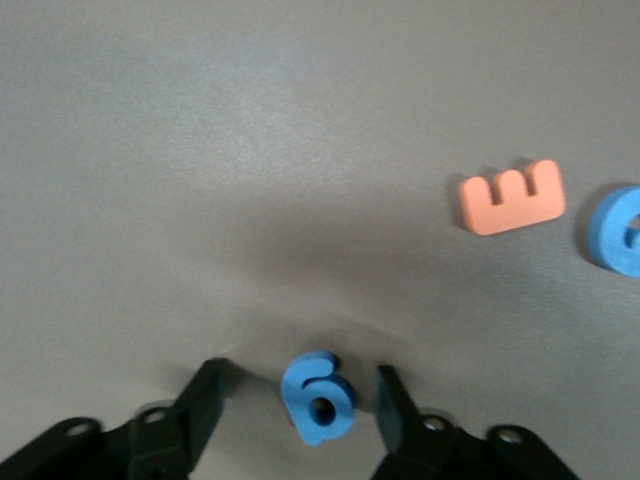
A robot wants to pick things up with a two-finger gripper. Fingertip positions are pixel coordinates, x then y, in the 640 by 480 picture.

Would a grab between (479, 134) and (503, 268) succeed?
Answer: Yes

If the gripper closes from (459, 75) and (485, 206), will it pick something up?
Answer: No

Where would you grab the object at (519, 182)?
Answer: [[493, 140], [517, 255]]

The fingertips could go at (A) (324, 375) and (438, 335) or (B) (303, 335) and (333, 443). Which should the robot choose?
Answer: B

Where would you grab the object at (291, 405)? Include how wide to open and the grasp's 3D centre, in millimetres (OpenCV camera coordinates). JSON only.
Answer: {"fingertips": [[266, 411], [372, 366]], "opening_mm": 47, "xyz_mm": [-2, 57, 153]}

